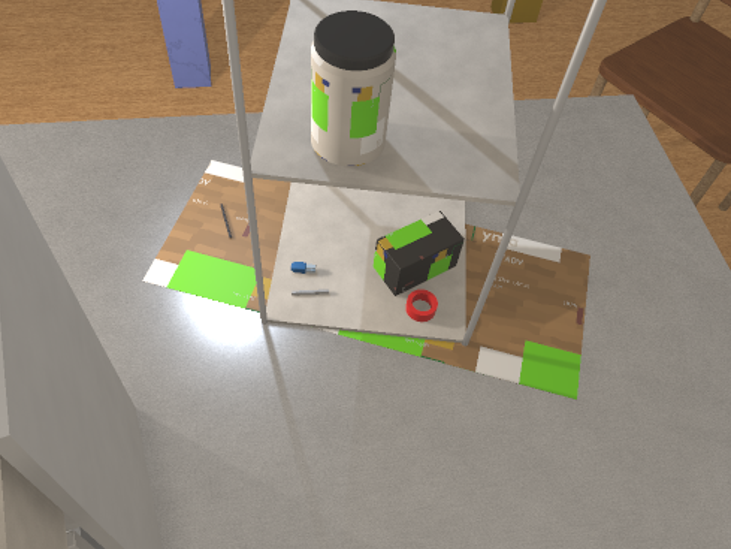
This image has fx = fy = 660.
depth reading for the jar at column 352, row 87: 65 centimeters
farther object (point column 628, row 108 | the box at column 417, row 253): point column 628, row 108
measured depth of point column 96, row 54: 234 centimeters
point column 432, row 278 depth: 105 centimeters
